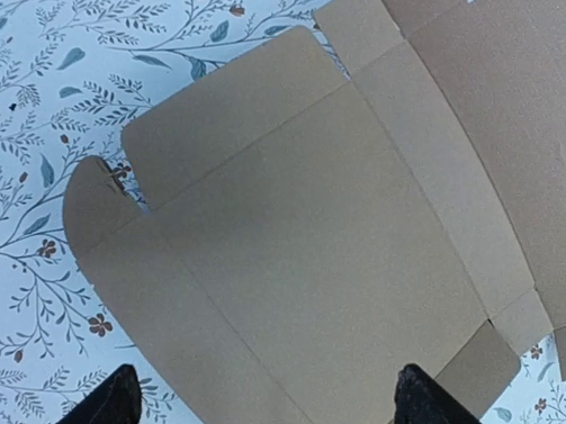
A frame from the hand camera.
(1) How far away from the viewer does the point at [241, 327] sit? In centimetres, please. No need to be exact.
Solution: 28
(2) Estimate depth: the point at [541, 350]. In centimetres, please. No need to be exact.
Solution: 33
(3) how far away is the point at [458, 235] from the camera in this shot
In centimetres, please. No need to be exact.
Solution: 33
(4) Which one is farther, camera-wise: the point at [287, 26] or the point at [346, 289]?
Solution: point at [287, 26]
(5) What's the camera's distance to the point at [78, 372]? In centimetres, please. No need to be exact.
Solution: 25
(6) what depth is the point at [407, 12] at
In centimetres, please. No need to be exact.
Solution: 28
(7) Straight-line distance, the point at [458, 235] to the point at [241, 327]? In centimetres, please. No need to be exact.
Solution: 21
